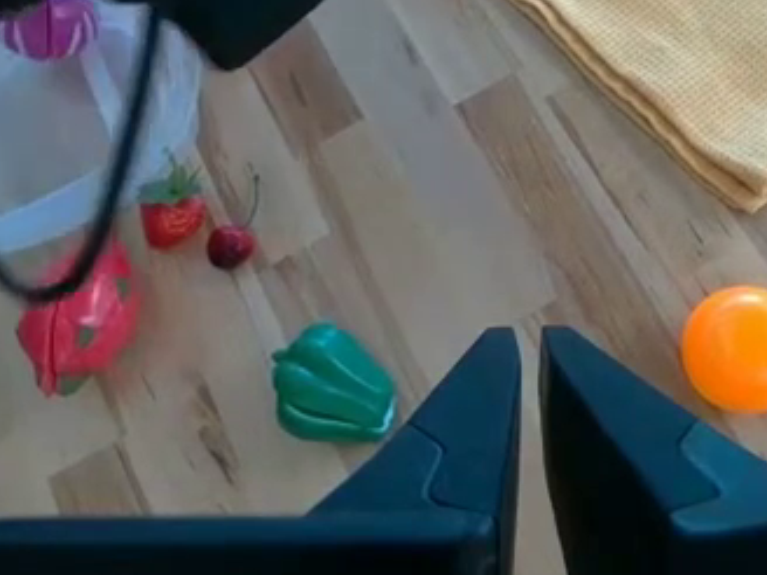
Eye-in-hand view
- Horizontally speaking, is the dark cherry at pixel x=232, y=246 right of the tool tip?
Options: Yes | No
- No
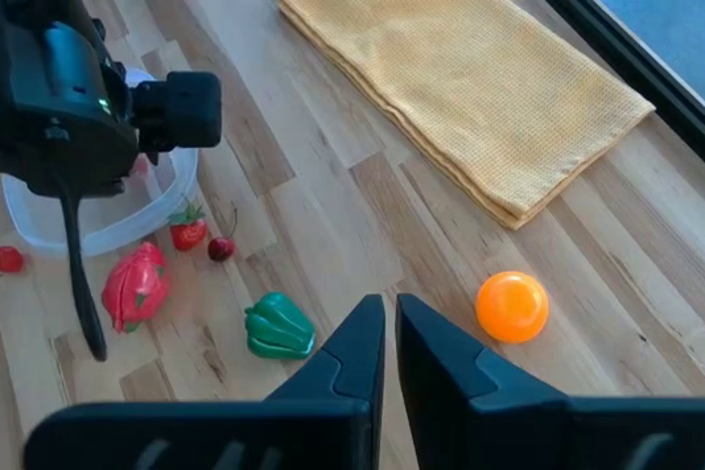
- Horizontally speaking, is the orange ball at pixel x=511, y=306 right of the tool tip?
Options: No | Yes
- Yes
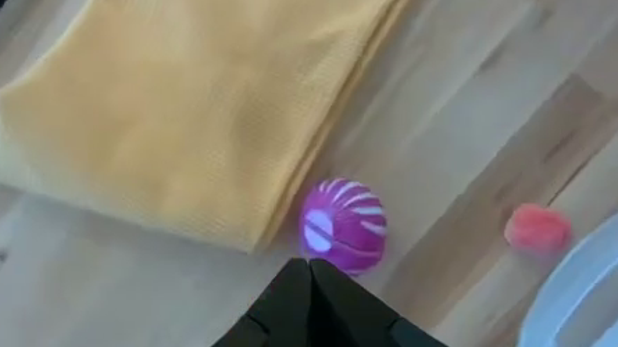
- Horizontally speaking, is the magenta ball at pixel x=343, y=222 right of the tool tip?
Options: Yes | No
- Yes
